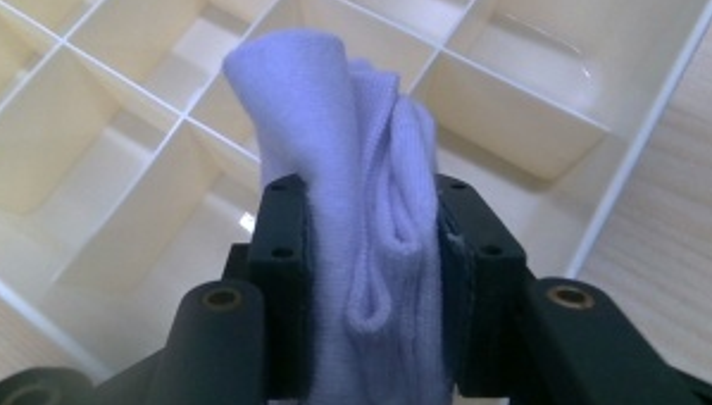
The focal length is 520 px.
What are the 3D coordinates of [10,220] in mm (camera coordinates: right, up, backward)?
(-135, -7, -192)

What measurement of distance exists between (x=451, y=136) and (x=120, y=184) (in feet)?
0.450

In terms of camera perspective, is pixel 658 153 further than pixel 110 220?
Yes

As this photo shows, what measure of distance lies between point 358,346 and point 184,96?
17.1 centimetres

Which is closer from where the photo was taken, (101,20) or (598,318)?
(598,318)

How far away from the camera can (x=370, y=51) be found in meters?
0.189

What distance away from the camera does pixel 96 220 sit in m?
0.203

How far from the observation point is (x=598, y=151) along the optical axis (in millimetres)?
158

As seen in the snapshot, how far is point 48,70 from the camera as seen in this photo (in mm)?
173

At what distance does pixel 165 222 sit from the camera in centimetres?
18.7

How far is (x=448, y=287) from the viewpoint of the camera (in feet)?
0.280

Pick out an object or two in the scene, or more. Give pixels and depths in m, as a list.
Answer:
- rolled pale lilac cloth [353, 196]: 0.092 m
- cream plastic divided organiser box [648, 115]: 0.122 m

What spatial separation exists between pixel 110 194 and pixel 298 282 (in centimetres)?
16.4

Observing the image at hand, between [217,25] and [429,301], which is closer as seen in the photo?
[429,301]

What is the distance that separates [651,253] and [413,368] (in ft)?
0.508

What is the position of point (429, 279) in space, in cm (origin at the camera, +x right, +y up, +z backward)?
(1.2, -1.3, -8.8)

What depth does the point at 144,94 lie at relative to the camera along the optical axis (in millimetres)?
168

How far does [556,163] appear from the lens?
0.184 m
